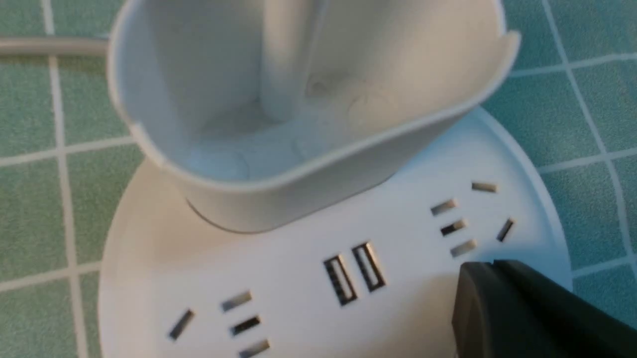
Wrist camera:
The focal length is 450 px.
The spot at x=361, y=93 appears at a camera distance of 0.130 m.
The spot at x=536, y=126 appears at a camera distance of 0.165 m.
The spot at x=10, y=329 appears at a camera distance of 0.130 m.
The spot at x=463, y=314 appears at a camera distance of 0.111 m.
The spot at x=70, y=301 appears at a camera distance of 0.133 m.
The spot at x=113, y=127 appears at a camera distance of 0.145 m.
